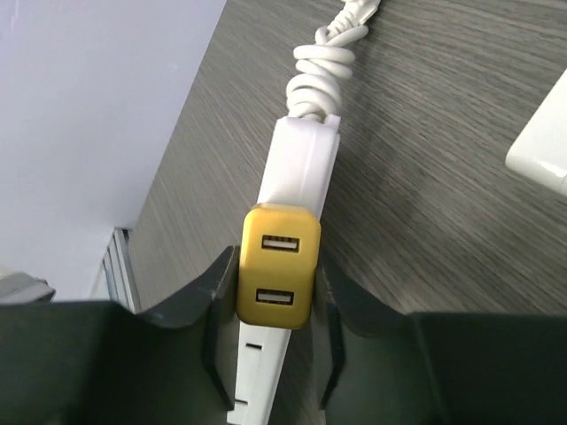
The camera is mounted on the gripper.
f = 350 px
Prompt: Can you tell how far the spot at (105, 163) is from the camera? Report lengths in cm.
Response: about 48.0 cm

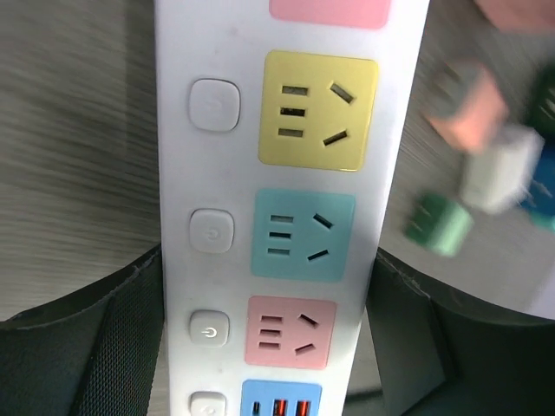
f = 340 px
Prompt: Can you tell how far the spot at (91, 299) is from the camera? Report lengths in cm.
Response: about 8.6 cm

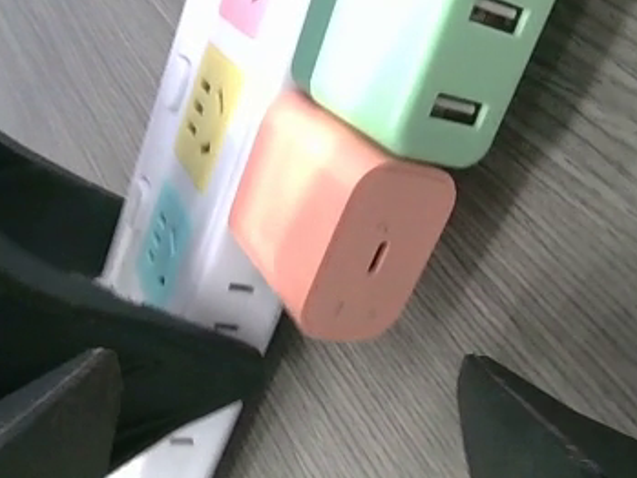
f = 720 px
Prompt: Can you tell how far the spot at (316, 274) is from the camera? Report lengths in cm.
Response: about 14.6 cm

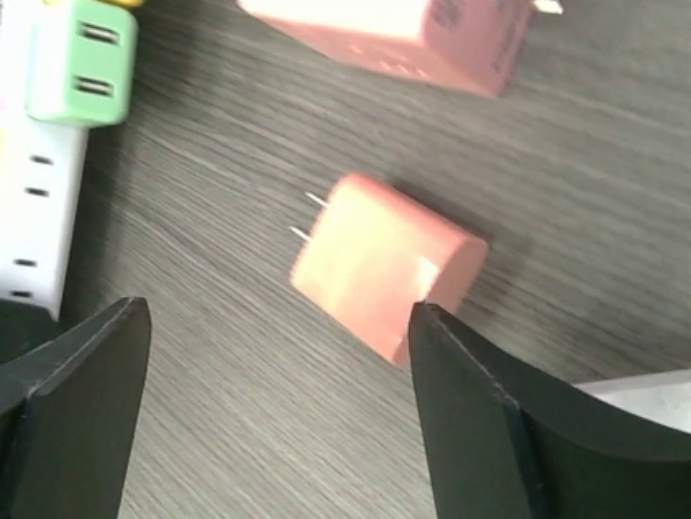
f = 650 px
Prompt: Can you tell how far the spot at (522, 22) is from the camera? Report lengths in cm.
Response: about 18.8 cm

